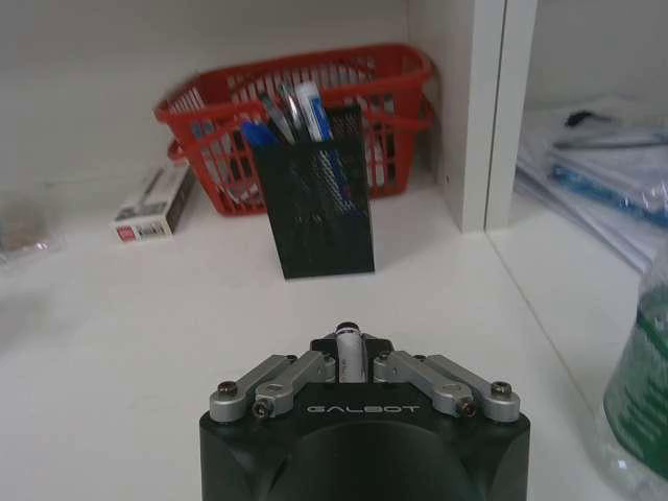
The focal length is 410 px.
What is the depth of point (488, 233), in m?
0.33
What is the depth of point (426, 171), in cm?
43.6
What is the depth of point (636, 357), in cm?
14.7
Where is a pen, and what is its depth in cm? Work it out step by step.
Position in the image: (349, 357)
Endpoints: (337, 353), (365, 351)
Span in the image = sqrt((365 - 337)^2 + (353 - 351)^2) = 28 px
True span ≈ 1.3 cm
Distance from the camera = focal length * true span / span in the image = 410 * 1.3 / 28 = 19.0 cm
